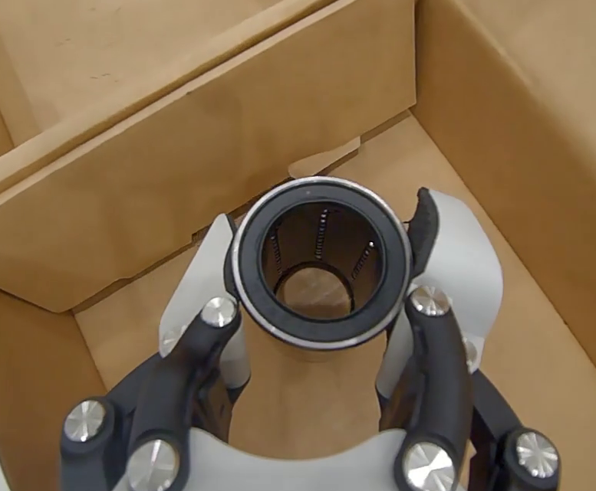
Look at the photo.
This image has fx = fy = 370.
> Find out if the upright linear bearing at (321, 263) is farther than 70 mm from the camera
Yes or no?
Yes
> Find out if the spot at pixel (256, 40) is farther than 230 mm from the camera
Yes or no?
No
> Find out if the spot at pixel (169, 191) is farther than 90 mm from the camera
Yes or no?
Yes
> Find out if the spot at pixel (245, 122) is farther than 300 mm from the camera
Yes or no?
No
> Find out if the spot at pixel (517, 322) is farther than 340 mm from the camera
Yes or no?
No
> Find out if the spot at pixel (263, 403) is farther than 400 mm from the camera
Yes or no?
No
